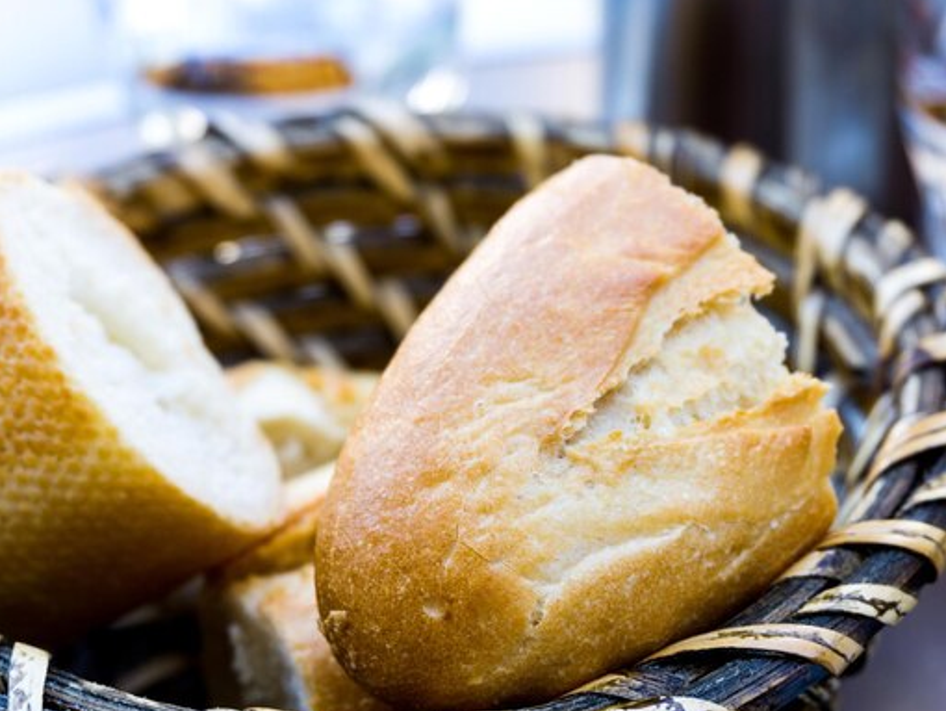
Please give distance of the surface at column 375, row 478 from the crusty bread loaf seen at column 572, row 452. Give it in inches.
1.4 inches
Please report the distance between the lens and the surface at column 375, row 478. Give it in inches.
13.9 inches
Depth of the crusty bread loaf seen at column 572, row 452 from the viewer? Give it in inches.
13.7 inches
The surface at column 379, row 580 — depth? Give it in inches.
13.6 inches
